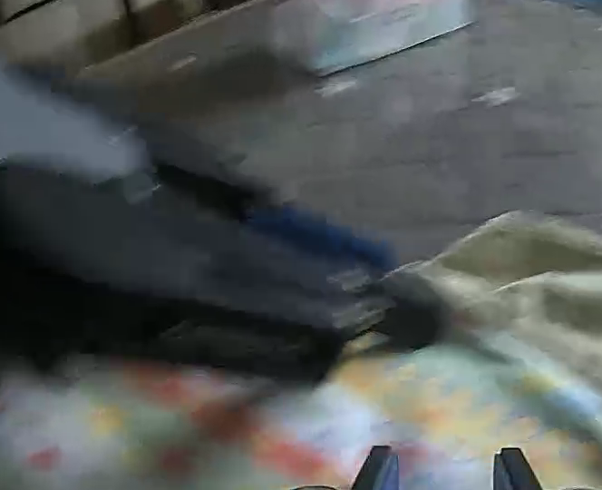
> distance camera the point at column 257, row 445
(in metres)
Around 0.186 m.
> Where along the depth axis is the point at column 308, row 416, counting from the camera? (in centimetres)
Around 19.1 cm.
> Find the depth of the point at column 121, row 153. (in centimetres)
Around 17.4 cm.
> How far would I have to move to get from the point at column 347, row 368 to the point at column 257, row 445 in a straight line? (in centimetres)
Around 3.8 cm.
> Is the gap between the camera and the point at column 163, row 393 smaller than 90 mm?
No.
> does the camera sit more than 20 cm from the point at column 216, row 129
Yes.
